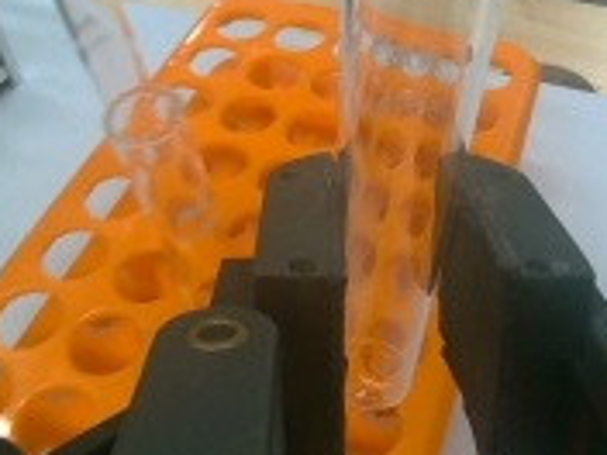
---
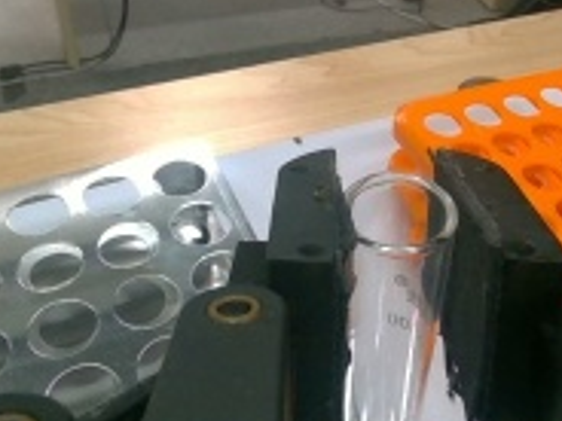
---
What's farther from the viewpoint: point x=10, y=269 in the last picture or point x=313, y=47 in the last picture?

point x=313, y=47 in the last picture

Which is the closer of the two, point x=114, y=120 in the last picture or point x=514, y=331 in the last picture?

point x=514, y=331 in the last picture

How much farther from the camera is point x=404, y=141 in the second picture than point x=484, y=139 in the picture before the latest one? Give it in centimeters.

6.7 cm

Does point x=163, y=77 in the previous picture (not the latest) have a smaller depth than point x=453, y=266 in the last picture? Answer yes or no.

no

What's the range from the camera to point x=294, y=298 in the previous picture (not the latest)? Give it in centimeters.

7.7 cm

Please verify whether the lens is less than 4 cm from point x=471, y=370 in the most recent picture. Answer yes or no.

no

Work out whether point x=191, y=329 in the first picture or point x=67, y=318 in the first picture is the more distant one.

point x=67, y=318 in the first picture

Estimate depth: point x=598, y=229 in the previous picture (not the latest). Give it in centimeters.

26.8 cm

